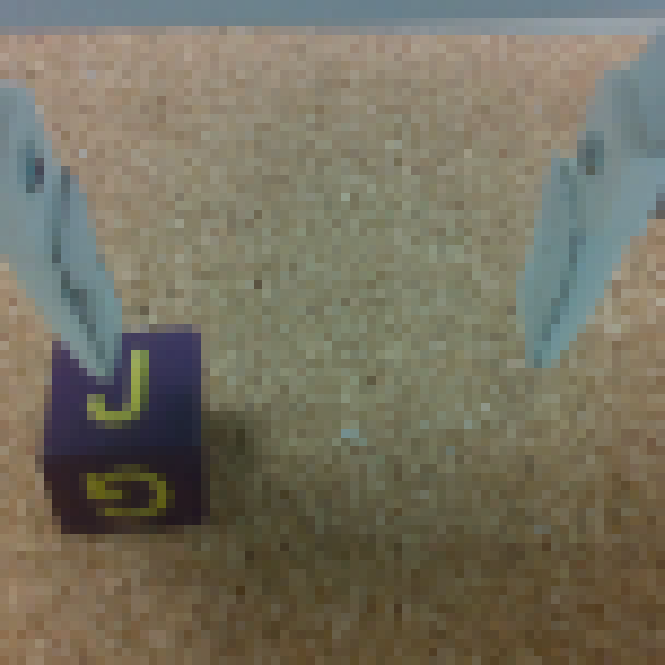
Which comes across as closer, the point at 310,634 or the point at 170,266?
the point at 310,634

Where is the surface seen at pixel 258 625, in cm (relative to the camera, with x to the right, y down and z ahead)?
(-1.7, 6.6, 20.9)

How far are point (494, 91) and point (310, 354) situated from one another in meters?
0.15

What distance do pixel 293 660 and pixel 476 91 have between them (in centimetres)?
23.2

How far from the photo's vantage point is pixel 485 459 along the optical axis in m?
0.24

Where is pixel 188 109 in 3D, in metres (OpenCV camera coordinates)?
(-0.053, -0.082, 0.338)

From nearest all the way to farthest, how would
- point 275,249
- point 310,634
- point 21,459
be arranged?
point 310,634
point 21,459
point 275,249

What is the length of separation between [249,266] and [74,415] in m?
0.10

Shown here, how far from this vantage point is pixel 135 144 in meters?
0.32

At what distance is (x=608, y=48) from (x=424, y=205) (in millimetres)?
131

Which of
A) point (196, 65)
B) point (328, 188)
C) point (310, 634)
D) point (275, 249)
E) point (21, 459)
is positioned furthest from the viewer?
point (196, 65)

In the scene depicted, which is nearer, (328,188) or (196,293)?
(196,293)

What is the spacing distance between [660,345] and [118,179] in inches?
7.15

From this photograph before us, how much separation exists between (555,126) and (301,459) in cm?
17.5

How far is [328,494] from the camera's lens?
233 millimetres

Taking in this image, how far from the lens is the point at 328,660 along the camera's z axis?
205 mm

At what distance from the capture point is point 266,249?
0.955 feet

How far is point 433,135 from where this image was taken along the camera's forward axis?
33.4cm

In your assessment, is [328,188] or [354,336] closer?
[354,336]

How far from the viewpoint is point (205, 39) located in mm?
369

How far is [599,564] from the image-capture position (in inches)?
8.76

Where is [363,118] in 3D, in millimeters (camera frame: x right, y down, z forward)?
(11, -79, 340)

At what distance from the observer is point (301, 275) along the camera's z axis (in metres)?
0.28
